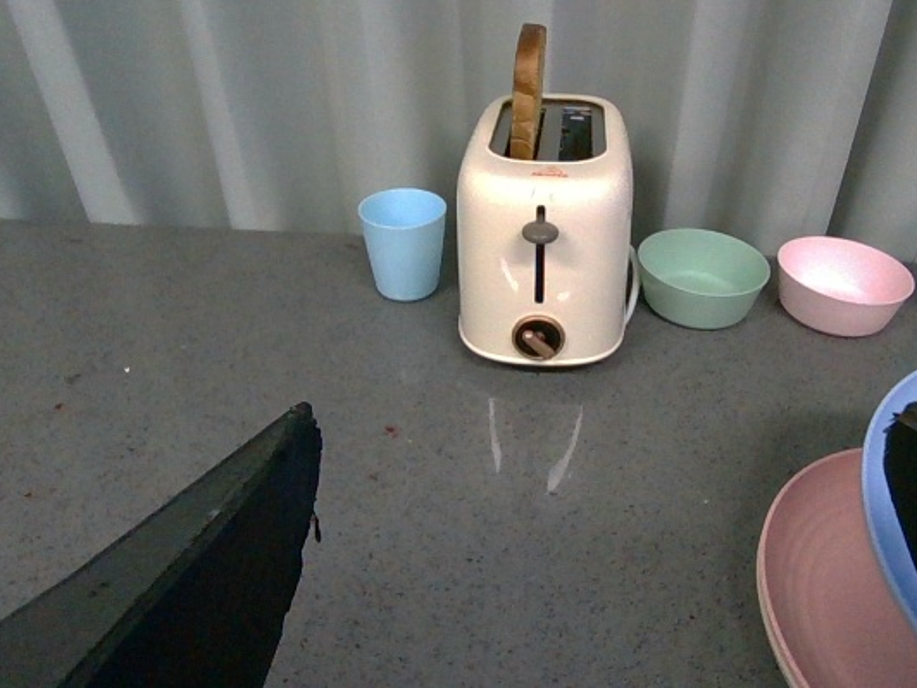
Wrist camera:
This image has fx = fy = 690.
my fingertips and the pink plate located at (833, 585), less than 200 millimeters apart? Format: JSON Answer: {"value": false}
